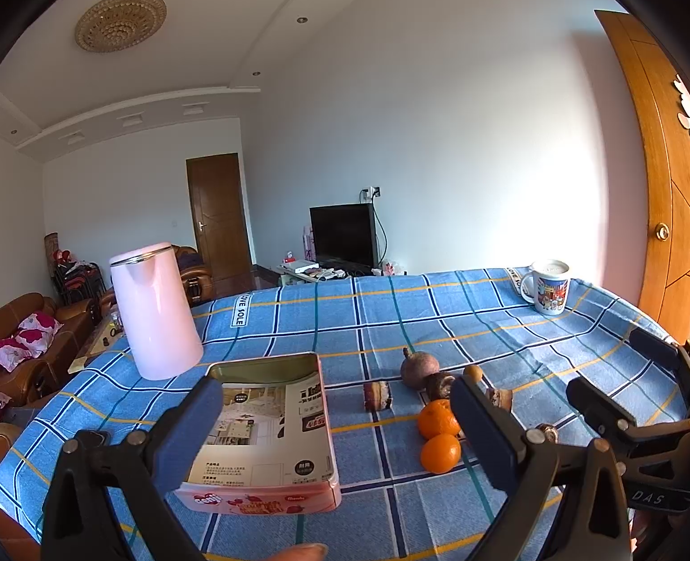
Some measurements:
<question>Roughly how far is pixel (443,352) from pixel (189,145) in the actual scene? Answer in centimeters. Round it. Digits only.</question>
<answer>461</answer>
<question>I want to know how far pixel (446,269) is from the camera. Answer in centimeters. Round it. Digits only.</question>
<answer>155</answer>
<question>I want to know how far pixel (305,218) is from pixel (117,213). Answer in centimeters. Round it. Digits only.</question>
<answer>296</answer>
